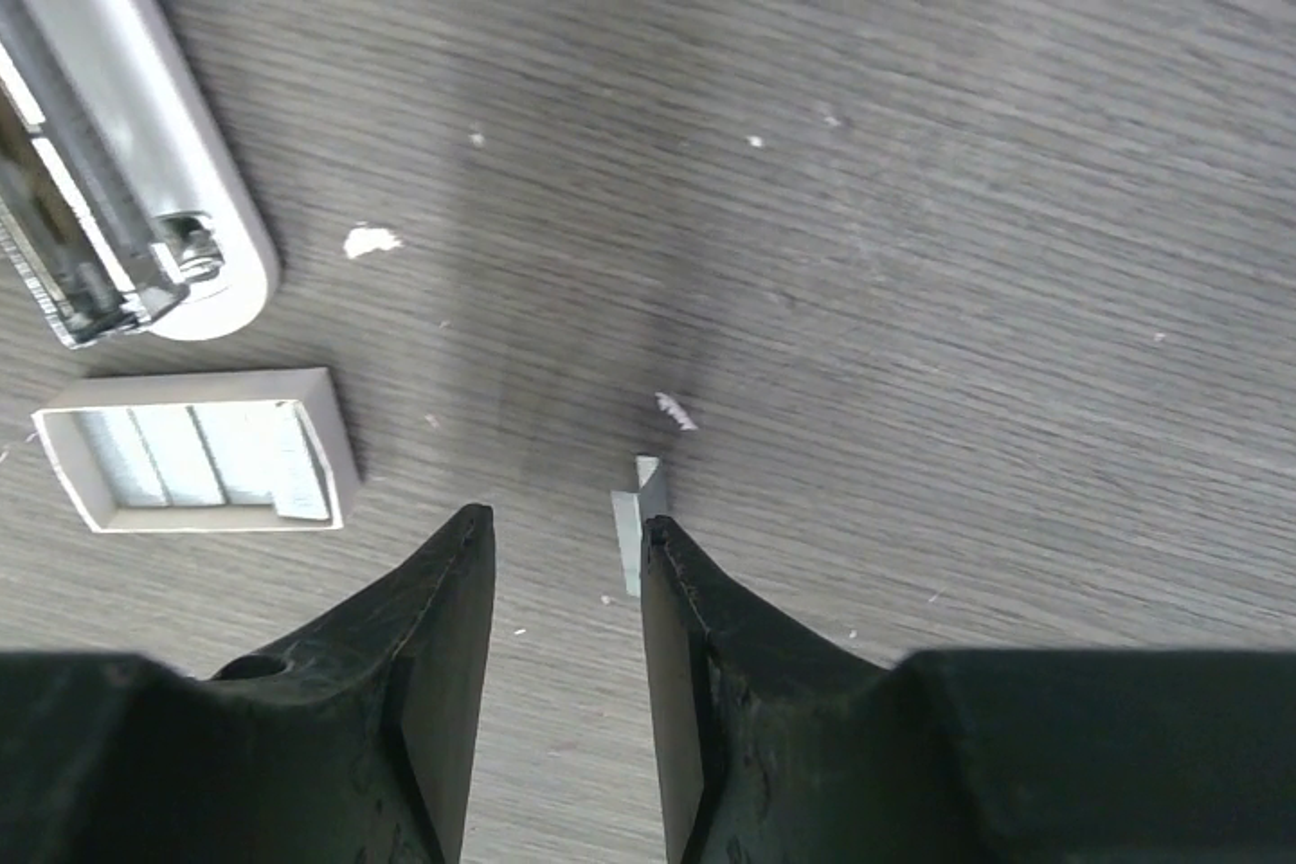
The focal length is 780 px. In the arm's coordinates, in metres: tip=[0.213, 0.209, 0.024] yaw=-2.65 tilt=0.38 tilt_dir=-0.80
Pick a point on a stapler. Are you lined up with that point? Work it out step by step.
Stapler: at (53, 89)
Where the gripper would land: (573, 483)
Offset right in the image ≈ -0.067 m
Offset up in the image ≈ 0.078 m
Image right, in the arm's axes = (cos(yaw), sin(yaw)) = (cos(-2.65), sin(-2.65)) = (-0.882, -0.472)
Image up, in the arm's axes = (-sin(yaw), cos(yaw)) = (0.472, -0.882)
Move = offset right × image right + offset up × image up = -0.067 × (-0.882, -0.472) + 0.078 × (0.472, -0.882) = (0.096, -0.037) m
Goal = tip + move = (0.213, 0.209) + (0.096, -0.037) = (0.309, 0.172) m
Length of the move = √(0.096² + (-0.037)²) = 0.103 m
Lined up (within 0.02 m)? 0.103 ≥ 0.02, so no
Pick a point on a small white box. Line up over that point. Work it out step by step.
Small white box: at (139, 432)
Where the gripper would land: (573, 483)
Offset right in the image ≈ -0.086 m
Offset up in the image ≈ 0.012 m
Image right, in the arm's axes = (cos(yaw), sin(yaw)) = (cos(-2.65), sin(-2.65)) = (-0.882, -0.472)
Image up, in the arm's axes = (-sin(yaw), cos(yaw)) = (0.472, -0.882)
Move = offset right × image right + offset up × image up = -0.086 × (-0.882, -0.472) + 0.012 × (0.472, -0.882) = (0.082, 0.030) m
Goal = tip + move = (0.213, 0.209) + (0.082, 0.030) = (0.295, 0.239) m
Length of the move = √(0.082² + 0.030²) = 0.087 m
Already lined up (within 0.02 m)? 0.087 ≥ 0.02, so no
